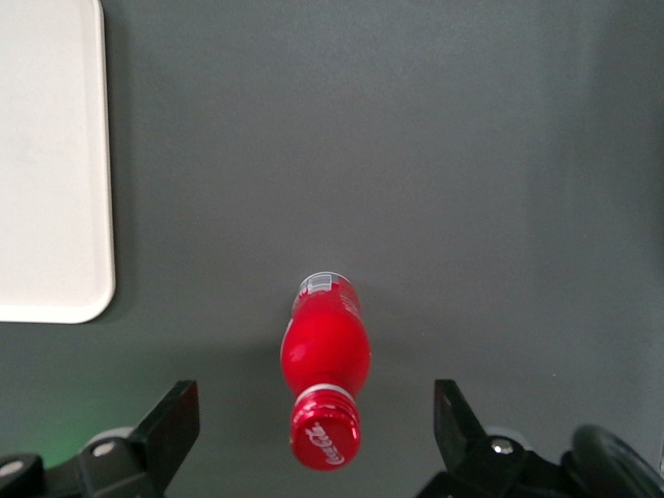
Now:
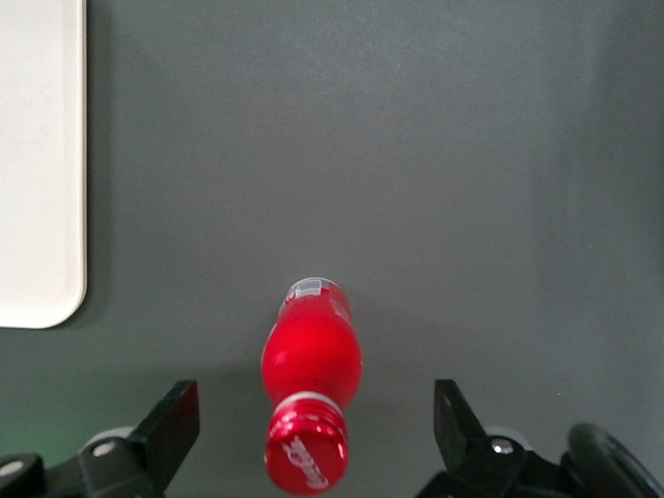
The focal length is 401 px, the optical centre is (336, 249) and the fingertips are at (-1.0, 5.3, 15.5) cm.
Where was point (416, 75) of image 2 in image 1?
[418, 78]
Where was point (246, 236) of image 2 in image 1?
[260, 234]
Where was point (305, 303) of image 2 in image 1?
[317, 299]
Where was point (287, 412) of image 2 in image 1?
[308, 402]
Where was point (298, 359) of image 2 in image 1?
[314, 353]
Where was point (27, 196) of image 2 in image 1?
[57, 203]
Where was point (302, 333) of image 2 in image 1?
[316, 329]
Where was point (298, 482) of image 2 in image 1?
[319, 460]
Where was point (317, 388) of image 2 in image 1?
[332, 380]
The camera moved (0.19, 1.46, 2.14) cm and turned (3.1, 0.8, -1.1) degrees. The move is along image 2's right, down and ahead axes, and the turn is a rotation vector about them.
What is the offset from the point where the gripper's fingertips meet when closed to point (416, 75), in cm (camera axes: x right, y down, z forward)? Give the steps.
In image 1: (418, 78)
Lens distortion: small
With the camera's turn undone = (418, 78) rotated by (-3.1, -0.8, 1.1) degrees = (414, 105)
Parallax in y = 105 − 75 = 30 px
Pixels from centre = 105 − 249 = -144 px
Depth = (focal length × move down − pixels from centre × move ahead) / parallax = (401 × 1.46 − (-144) × 2.14) / 30 = (585.46 − (-308.16)) / 30 = 893.62 / 30 = 29.8 cm
Right of the camera ≈ 6.0 cm
Down from the camera ≈ -13.1 cm
From the fingertips = (right, down, depth) − fingertips = (6.0, -13.1, 29.8) − (-1.0, 5.3, 15.5) = (7.0, -18.4, 14.3) cm
If I closed now, would that point be between the fingertips? no
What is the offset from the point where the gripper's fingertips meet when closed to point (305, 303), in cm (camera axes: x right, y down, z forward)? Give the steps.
In image 1: (317, 299)
Lens distortion: small
With the camera's turn undone = (317, 299) rotated by (-3.1, -0.8, 1.1) degrees = (310, 321)
Parallax in y = 321 − 303 = 18 px
Pixels from centre = 321 − 249 = 72 px
Depth = (focal length × move down − pixels from centre × move ahead) / parallax = (401 × 1.46 − 72 × 2.14) / 18 = (585.46 − 154.08) / 18 = 431.38 / 18 = 24.0 cm
Right of the camera = (x − centre x) × depth / focal length = (305 − 336) × 24.0 / 401 = -1.9 cm
Down from the camera = (y − centre y) × depth / focal length = (303 − 249) × 24.0 / 401 = 3.2 cm
From the fingertips = (right, down, depth) − fingertips = (-1.9, 3.2, 24.0) − (-1.0, 5.3, 15.5) = (-0.9, -2.1, 8.5) cm
If I closed now, would that point be between the fingertips? no
